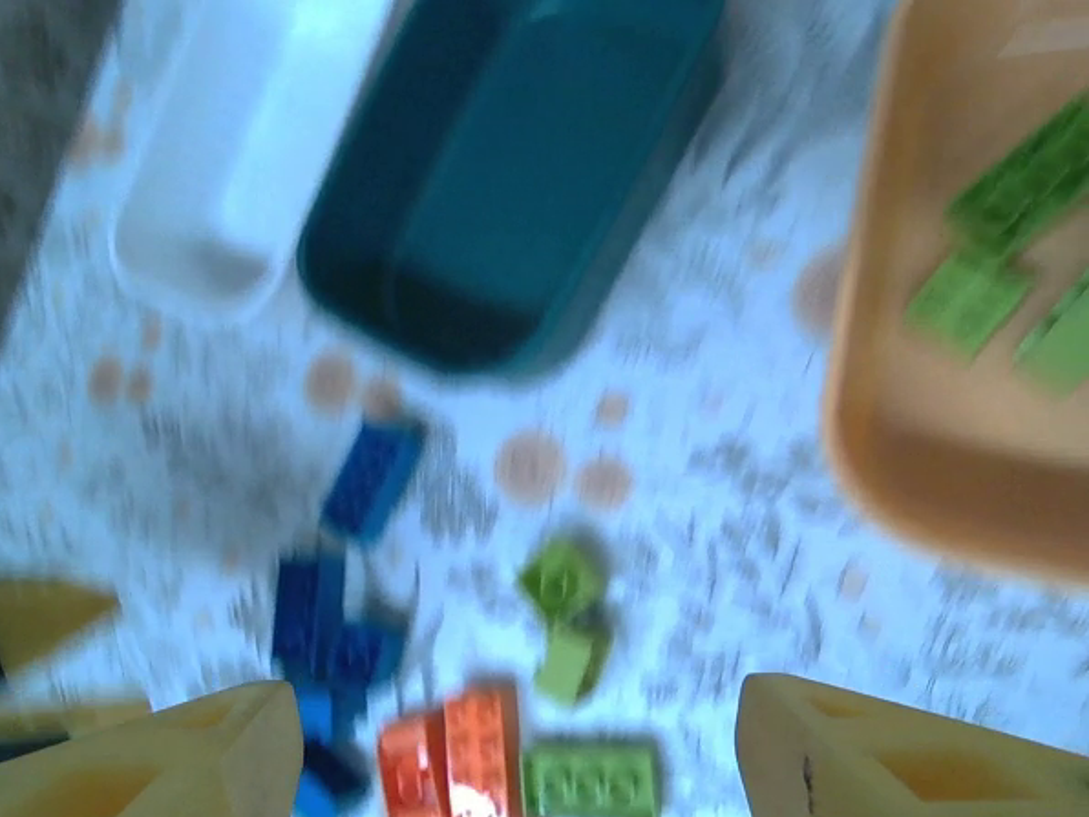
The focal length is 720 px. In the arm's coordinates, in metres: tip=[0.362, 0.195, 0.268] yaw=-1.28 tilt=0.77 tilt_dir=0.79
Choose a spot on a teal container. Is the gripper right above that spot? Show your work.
Teal container: pixel (518, 136)
Where the gripper would land: (752, 627)
Gap right in the image ≈ -0.105 m
Gap up in the image ≈ 0.275 m
Image right, in the arm's axes = (cos(yaw), sin(yaw)) = (cos(-1.28), sin(-1.28)) = (0.287, -0.958)
Image up, in the arm's axes = (-sin(yaw), cos(yaw)) = (0.958, 0.287)
Move = gap right × image right + gap up × image up = -0.105 × (0.287, -0.958) + 0.275 × (0.958, 0.287) = (0.233, 0.180) m
Target = tip + move = (0.362, 0.195) + (0.233, 0.180) = (0.595, 0.375) m
Length of the move = √(0.233² + 0.180²) = 0.294 m
Lined up (within 0.02 m)? 0.294 ≥ 0.02, so no
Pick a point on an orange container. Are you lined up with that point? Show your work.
Orange container: pixel (956, 456)
Where the gripper would land: (752, 627)
Gap right in the image ≈ 0.087 m
Gap up in the image ≈ 0.069 m
Image right, in the arm's axes = (cos(yaw), sin(yaw)) = (cos(-1.28), sin(-1.28)) = (0.287, -0.958)
Image up, in the arm's axes = (-sin(yaw), cos(yaw)) = (0.958, 0.287)
Move = gap right × image right + gap up × image up = 0.087 × (0.287, -0.958) + 0.069 × (0.958, 0.287) = (0.091, -0.064) m
Target = tip + move = (0.362, 0.195) + (0.091, -0.064) = (0.453, 0.131) m
Length of the move = √(0.091² + (-0.064)²) = 0.111 m
Lined up (within 0.02 m)? 0.111 ≥ 0.02, so no
